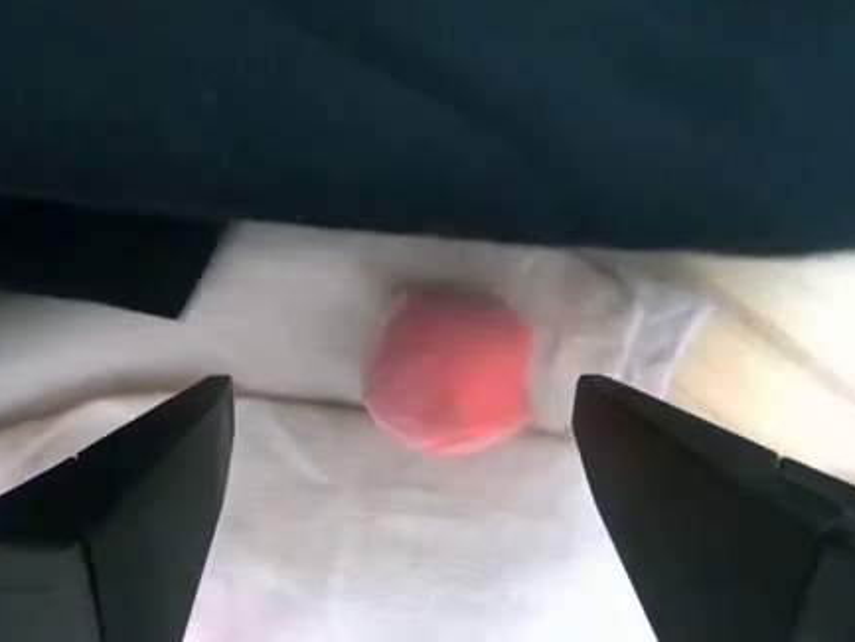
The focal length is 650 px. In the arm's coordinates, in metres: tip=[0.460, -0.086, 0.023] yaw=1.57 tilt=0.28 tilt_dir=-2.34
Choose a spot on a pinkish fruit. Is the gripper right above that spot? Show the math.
Pinkish fruit: pixel (453, 366)
Where the gripper would land: (419, 393)
Error right in the image ≈ 0.006 m
Error up in the image ≈ 0.005 m
Image right, in the arm's axes = (cos(yaw), sin(yaw)) = (cos(1.57), sin(1.57)) = (0.001, 1.000)
Image up, in the arm's axes = (-sin(yaw), cos(yaw)) = (-1.000, 0.001)
Move = error right × image right + error up × image up = 0.006 × (0.001, 1.000) + 0.005 × (-1.000, 0.001) = (-0.005, 0.006) m
Goal = tip + move = (0.460, -0.086) + (-0.005, 0.006) = (0.455, -0.080) m
Distance to move = √((-0.005)² + 0.006²) = 0.008 m
Lined up (within 0.02 m)? 0.008 < 0.02, so yes
